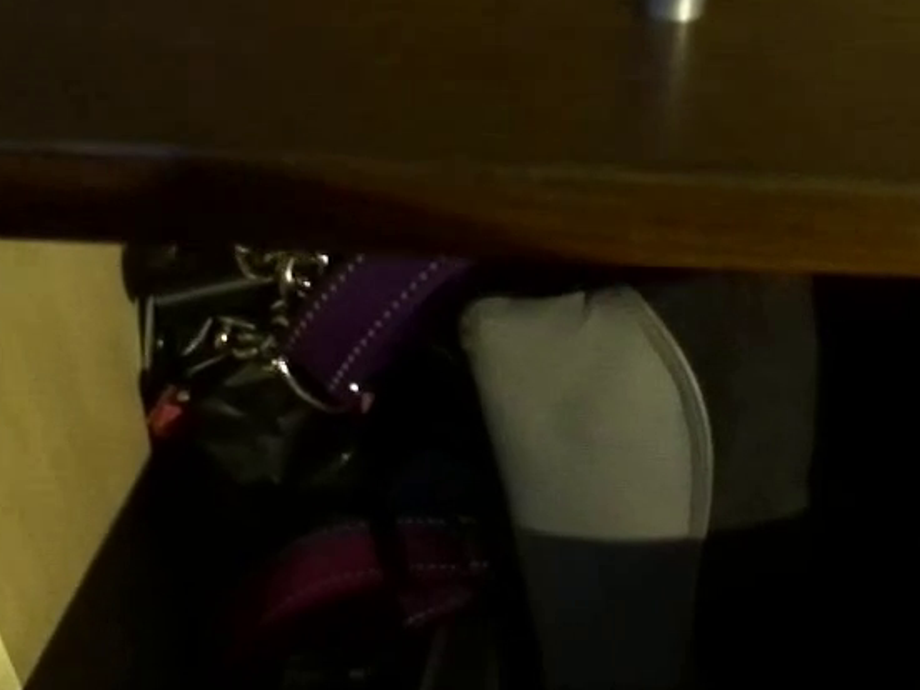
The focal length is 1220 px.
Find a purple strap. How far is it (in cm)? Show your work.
Position in the image: (355, 322)
Opposite edges: (330, 275), (406, 338)
Size in pixels = sqrt((406 - 330)**2 + (338 - 275)**2) = 99 px
Real size ~ 3.0 cm
Depth = focal length * real size / size in pixels = 1220 * 3.0 / 99 = 37.0 cm
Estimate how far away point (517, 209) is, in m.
0.175
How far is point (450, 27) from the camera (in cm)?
20.9
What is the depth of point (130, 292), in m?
0.379
